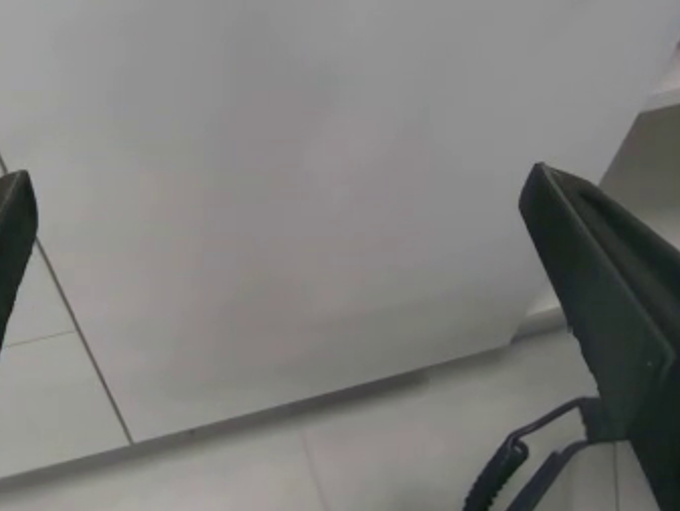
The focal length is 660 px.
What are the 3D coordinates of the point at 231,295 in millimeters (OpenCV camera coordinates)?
(-79, 29, 465)

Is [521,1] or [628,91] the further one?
[628,91]

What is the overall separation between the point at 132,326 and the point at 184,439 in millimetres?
315

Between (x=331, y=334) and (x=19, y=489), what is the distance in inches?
15.42

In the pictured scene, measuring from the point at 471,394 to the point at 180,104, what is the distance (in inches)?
23.17

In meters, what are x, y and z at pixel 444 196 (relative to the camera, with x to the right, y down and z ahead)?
(0.068, -0.040, 0.463)

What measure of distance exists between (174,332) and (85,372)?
0.078 m

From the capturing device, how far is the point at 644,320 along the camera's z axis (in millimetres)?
96

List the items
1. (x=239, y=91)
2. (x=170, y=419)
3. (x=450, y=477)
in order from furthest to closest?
(x=450, y=477)
(x=170, y=419)
(x=239, y=91)

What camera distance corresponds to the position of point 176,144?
1.083ft

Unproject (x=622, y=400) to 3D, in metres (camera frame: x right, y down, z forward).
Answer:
(0.040, 0.021, 0.104)

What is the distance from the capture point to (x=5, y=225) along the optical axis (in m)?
0.103

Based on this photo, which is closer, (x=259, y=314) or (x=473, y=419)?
(x=259, y=314)

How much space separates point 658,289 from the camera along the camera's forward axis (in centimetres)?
10.0

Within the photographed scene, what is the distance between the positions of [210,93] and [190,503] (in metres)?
0.514

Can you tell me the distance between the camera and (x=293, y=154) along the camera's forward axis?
14.56 inches

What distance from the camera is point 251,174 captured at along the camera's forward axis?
1.216 ft

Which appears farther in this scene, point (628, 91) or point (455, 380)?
point (455, 380)

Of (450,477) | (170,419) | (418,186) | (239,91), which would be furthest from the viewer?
(450,477)

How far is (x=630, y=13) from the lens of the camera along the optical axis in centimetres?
38.5

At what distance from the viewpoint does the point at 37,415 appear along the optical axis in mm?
505

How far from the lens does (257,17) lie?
28.8cm

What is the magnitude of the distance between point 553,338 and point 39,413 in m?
0.615
